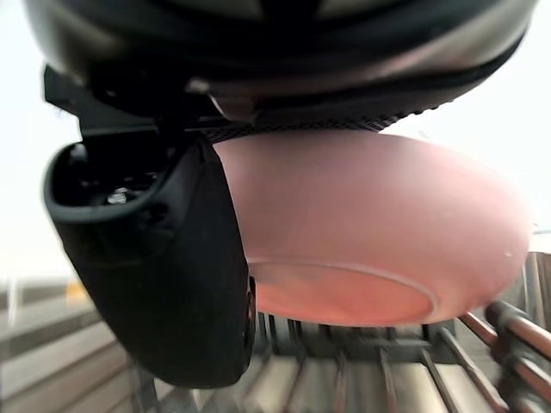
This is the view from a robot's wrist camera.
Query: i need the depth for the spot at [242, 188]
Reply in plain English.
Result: The spot at [242, 188] has a depth from the camera of 0.083m.
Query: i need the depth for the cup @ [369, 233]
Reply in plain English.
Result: The cup @ [369, 233] has a depth from the camera of 0.081m.
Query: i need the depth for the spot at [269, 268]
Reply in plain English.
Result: The spot at [269, 268] has a depth from the camera of 0.129m.
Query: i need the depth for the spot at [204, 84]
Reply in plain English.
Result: The spot at [204, 84] has a depth from the camera of 0.055m.
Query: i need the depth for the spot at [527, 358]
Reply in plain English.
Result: The spot at [527, 358] has a depth from the camera of 0.135m.
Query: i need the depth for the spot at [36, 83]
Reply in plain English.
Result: The spot at [36, 83] has a depth from the camera of 0.508m.
